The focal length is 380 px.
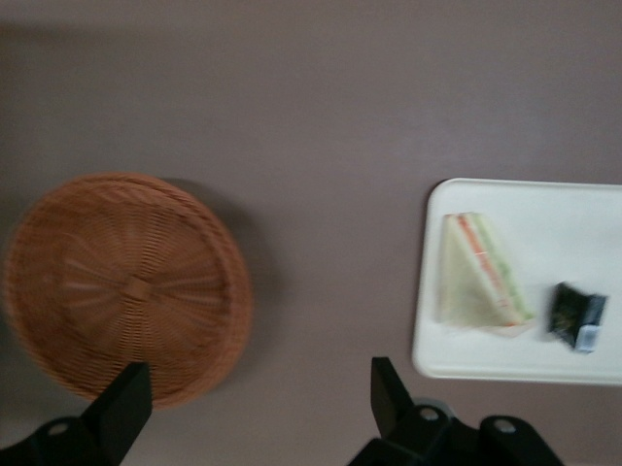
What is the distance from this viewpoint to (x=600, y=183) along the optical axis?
0.47 m

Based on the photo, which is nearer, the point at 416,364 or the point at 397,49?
the point at 397,49

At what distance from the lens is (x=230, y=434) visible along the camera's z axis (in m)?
0.53

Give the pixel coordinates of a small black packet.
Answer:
[578,315]

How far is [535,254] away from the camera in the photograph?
480 millimetres

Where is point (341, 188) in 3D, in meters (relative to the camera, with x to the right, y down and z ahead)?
(0.034, -0.061, 0.470)

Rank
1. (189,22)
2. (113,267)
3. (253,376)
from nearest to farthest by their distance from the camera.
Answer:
(189,22)
(113,267)
(253,376)

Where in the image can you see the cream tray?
[584, 361]

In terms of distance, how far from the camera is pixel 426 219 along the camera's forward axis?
18.70 inches

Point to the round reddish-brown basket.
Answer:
(126, 282)

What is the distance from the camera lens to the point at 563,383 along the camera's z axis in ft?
1.67

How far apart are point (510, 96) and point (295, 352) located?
420 mm

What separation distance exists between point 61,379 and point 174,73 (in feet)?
1.31

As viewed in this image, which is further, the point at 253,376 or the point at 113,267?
the point at 253,376

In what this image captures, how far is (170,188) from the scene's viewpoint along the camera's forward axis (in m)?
0.41

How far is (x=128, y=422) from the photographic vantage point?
4.87 inches

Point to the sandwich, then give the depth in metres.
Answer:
[481,272], 0.484 metres

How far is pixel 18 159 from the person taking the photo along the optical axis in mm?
466

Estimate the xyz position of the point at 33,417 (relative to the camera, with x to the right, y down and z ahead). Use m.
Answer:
(-0.393, 0.252, 0.526)

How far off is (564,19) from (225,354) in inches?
21.88

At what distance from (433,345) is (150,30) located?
52.8 cm
